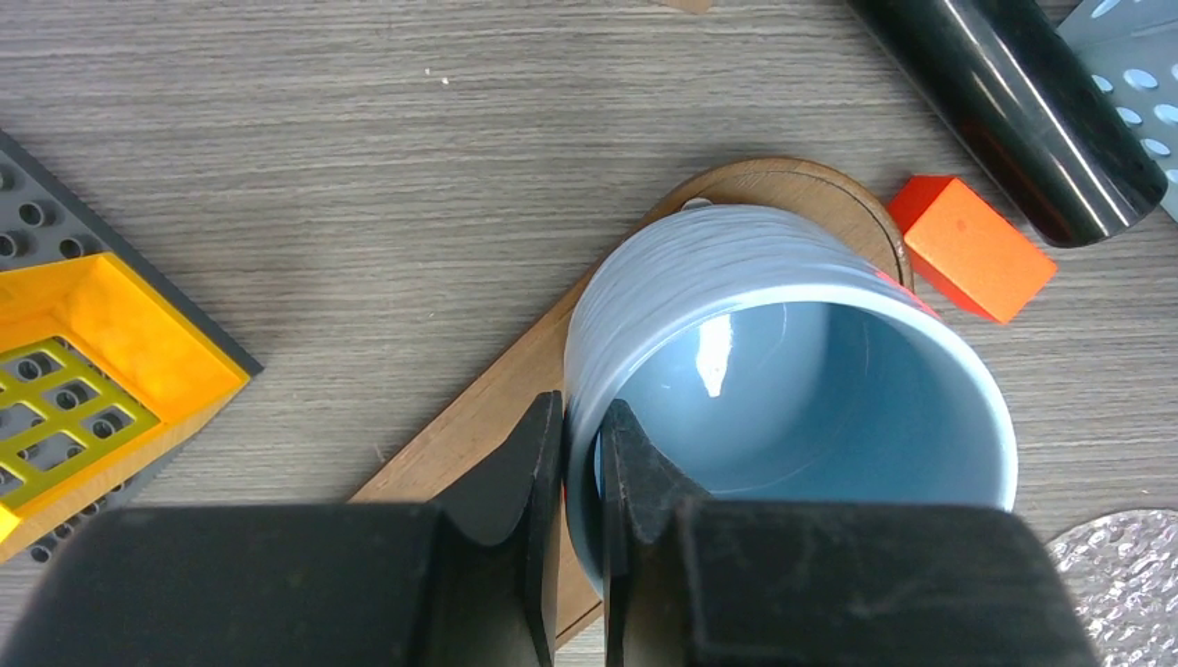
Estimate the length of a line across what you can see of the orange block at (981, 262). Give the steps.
True size ≈ 5.6 cm
Edges: (898, 191), (1027, 302)
Apparent size = √((1027 - 898)² + (302 - 191)²) = 170 px
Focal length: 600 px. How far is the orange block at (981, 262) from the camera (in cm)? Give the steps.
Distance from the camera = focal length × true size / apparent size = 600 × 5.6 / 170 = 19.8 cm
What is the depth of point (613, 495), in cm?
8.5
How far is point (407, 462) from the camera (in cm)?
21.4
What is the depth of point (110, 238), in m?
0.214
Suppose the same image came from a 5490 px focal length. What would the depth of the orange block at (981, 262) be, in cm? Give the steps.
Distance from the camera = focal length × true size / apparent size = 5490 × 5.6 / 170 = 180.8 cm
